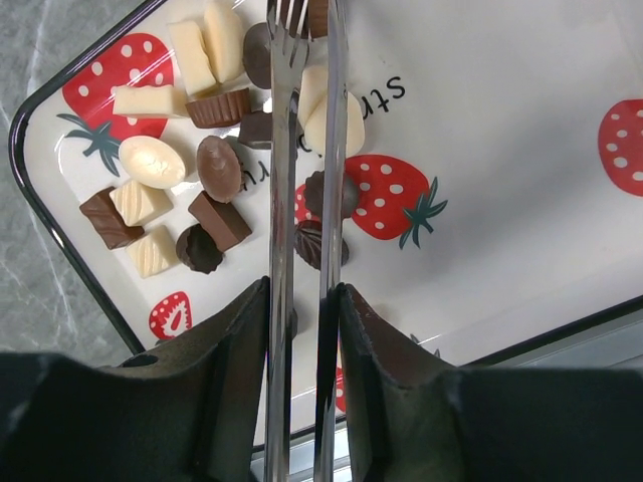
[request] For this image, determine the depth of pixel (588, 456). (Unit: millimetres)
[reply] 30
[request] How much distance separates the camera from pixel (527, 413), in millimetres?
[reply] 32
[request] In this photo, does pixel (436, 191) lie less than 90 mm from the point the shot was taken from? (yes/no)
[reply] no
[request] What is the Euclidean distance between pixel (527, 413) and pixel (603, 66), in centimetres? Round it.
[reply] 22
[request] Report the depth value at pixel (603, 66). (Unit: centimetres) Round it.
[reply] 19
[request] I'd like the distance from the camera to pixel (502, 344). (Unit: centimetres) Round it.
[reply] 23
